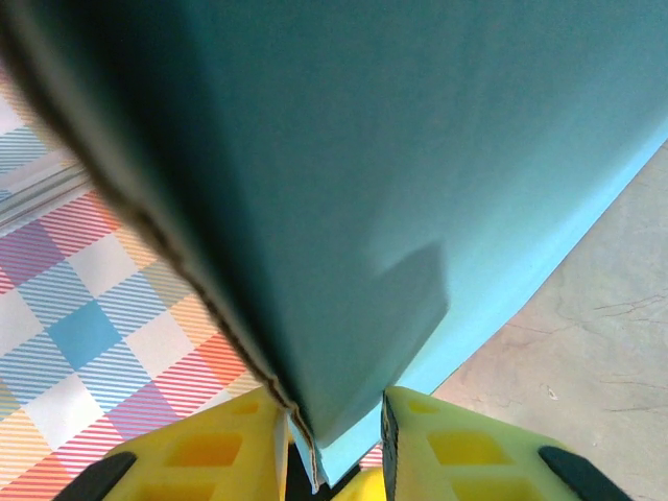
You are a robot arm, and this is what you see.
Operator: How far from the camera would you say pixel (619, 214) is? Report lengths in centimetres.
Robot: Close to 14.7 cm.
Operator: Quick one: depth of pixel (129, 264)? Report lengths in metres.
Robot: Pixel (129, 264) sits about 0.743 m away.
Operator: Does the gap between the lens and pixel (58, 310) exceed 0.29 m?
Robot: yep
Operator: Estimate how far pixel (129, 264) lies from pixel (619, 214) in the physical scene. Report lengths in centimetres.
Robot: 75.8 cm or so.
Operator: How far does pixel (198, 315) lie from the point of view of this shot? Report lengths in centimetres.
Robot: Looks like 75.3 cm.
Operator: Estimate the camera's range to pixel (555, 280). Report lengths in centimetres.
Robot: Close to 19.0 cm.
